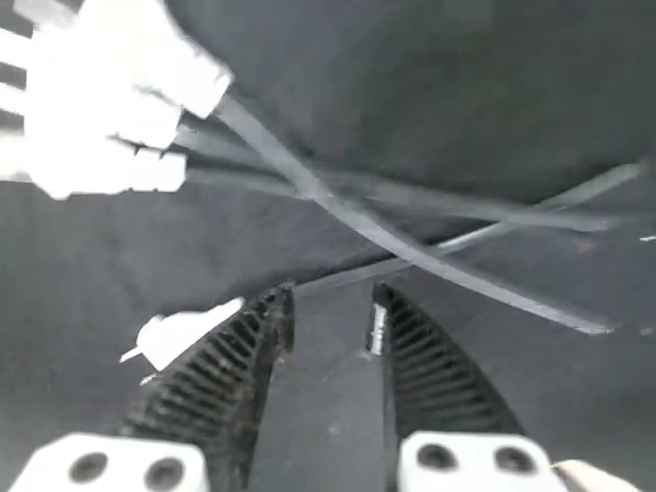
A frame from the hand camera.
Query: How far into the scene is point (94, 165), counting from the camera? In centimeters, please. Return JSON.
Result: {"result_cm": 13.1}
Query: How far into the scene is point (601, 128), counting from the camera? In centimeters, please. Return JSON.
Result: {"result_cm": 13.1}
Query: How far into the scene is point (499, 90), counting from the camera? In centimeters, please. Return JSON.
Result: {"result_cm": 12.7}
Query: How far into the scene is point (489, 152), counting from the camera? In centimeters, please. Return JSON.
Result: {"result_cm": 13.5}
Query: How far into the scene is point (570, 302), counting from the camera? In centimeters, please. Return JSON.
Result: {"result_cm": 15.8}
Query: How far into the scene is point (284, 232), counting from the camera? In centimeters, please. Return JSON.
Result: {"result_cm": 14.9}
